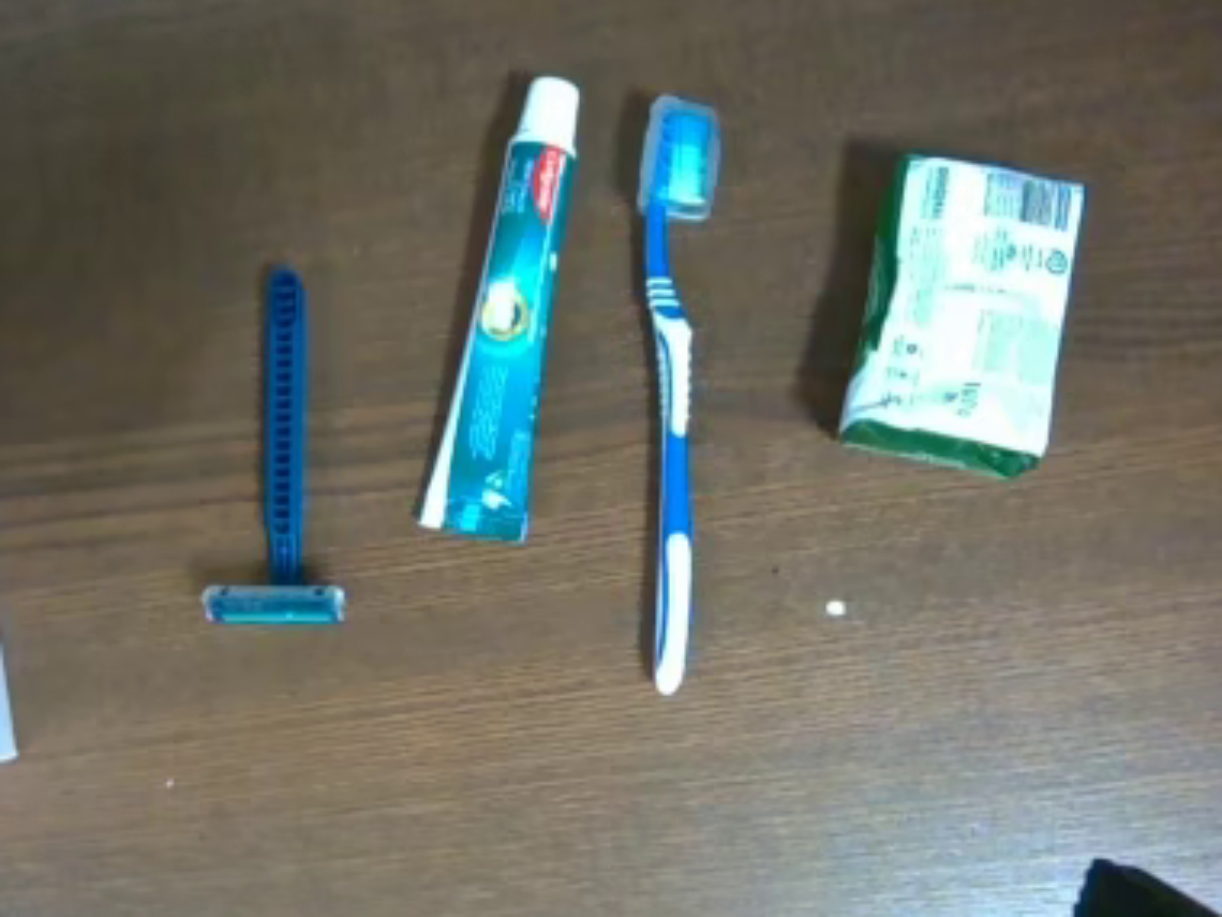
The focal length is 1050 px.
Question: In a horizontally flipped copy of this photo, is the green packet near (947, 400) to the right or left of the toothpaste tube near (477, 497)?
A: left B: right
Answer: A

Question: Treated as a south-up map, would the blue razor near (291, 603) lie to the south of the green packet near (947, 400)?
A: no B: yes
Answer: A

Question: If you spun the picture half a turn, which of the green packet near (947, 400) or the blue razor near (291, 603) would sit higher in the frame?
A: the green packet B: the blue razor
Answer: B

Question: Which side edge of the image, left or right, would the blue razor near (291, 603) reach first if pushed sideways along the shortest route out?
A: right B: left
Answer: B

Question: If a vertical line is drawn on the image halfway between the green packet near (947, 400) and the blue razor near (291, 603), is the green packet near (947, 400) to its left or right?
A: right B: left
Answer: A

